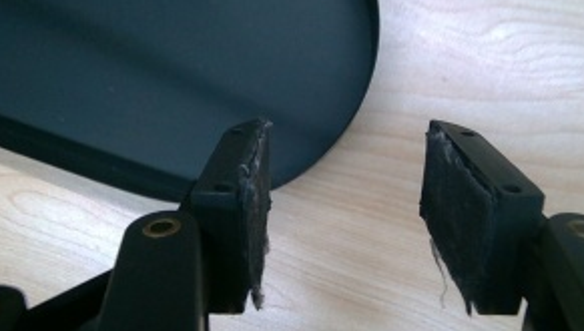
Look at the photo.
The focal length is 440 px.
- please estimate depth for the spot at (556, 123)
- 7.8in
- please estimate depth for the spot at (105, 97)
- 8.7in
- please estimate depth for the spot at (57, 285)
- 8.8in
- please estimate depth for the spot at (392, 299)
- 8.1in
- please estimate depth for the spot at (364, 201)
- 8.2in
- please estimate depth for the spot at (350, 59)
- 8.2in
